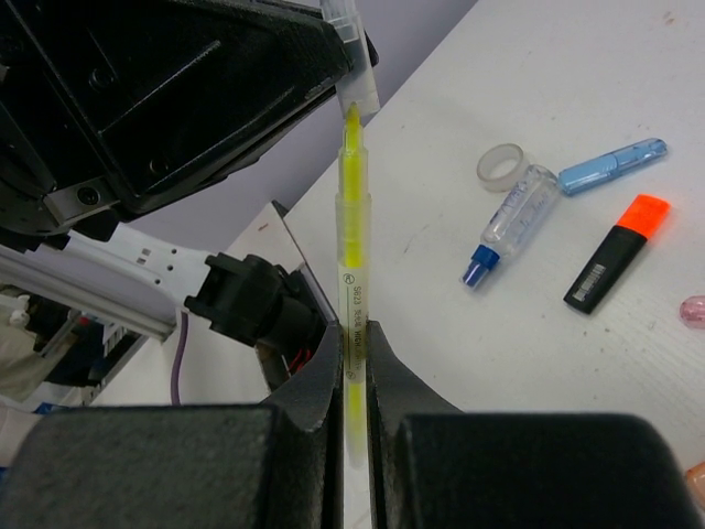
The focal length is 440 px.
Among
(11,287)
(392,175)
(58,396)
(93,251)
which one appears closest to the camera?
(93,251)

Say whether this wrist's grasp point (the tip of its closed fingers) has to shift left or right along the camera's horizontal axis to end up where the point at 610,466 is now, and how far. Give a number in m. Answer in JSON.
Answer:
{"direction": "right", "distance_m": 0.020}

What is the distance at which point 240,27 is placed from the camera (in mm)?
105

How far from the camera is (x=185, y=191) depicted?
0.445 feet

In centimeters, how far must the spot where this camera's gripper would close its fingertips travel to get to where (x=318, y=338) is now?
36.9

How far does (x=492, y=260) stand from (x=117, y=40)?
1.123 ft

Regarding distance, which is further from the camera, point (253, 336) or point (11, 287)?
point (11, 287)

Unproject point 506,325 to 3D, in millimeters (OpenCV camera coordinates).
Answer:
(128, 48, 381)

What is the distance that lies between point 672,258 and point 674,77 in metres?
0.184

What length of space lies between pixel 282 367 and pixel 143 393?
13.73 inches

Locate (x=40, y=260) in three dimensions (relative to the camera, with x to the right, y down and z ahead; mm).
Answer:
(-466, -15, 622)

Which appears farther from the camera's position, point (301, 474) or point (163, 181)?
point (163, 181)

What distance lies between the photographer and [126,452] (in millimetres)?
33

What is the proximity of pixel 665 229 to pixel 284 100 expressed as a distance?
34.0 cm

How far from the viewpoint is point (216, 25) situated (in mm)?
108

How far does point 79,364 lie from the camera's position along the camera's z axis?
59.85 inches

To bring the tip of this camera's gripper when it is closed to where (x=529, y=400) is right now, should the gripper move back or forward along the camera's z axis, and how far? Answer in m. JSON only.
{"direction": "forward", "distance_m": 0.190}

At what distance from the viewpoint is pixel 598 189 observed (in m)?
0.384

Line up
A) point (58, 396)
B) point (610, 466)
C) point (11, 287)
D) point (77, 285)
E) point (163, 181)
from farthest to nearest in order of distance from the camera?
point (58, 396)
point (11, 287)
point (77, 285)
point (163, 181)
point (610, 466)

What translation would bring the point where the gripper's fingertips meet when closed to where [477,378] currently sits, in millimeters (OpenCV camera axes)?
(102, 75, 225)

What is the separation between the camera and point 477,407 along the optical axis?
14.30 inches

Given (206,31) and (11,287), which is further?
(11,287)

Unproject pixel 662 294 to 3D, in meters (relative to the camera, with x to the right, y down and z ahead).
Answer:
(0.221, 0.017, 0.314)

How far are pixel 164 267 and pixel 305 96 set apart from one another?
374mm

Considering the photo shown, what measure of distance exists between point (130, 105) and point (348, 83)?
0.072 metres

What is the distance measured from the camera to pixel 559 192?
40.4 centimetres

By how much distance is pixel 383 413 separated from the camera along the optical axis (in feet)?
0.243
